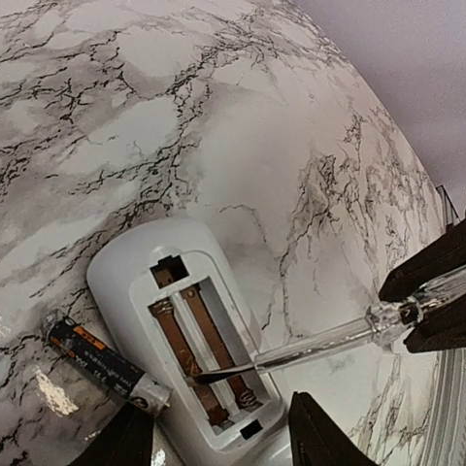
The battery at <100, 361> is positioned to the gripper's left.
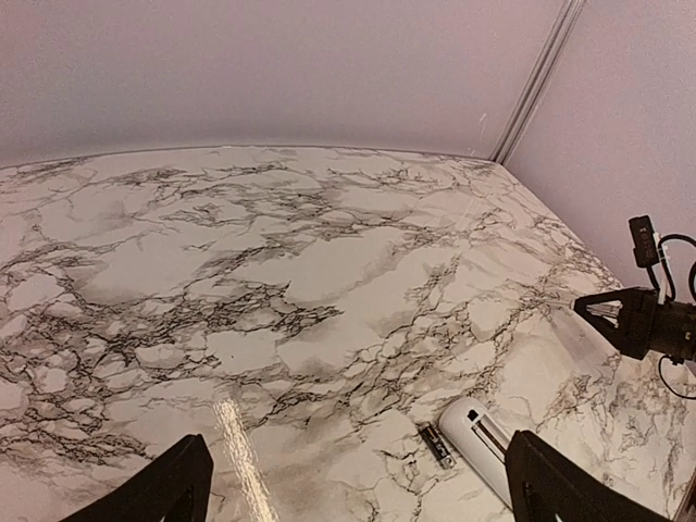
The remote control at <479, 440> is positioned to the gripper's right.
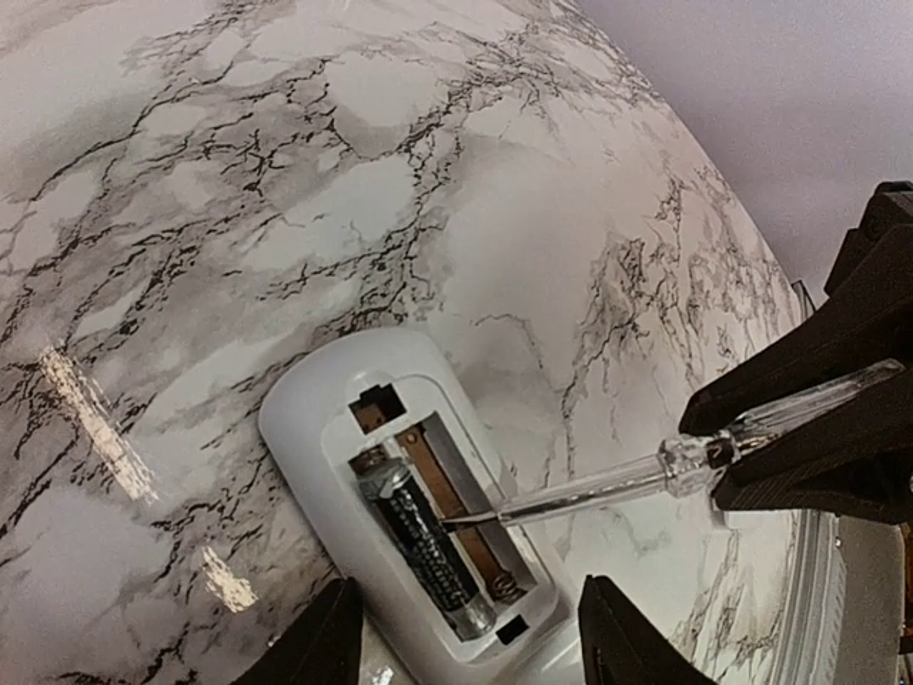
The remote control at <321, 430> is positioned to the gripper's left.
